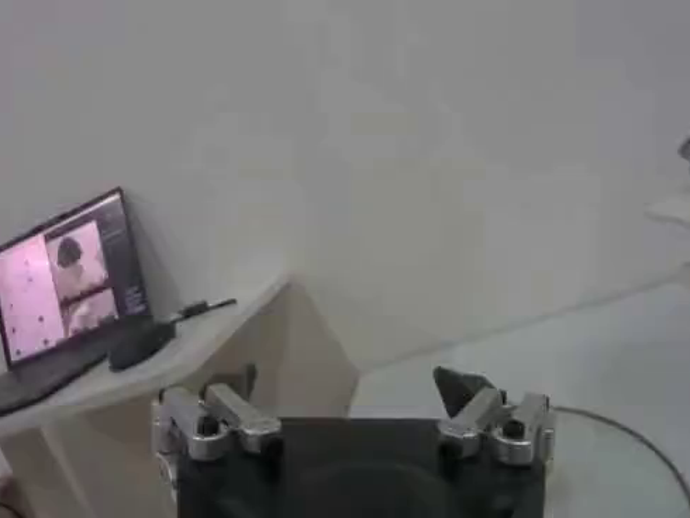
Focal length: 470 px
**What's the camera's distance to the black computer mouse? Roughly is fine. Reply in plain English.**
Roughly 56 cm from the viewpoint.

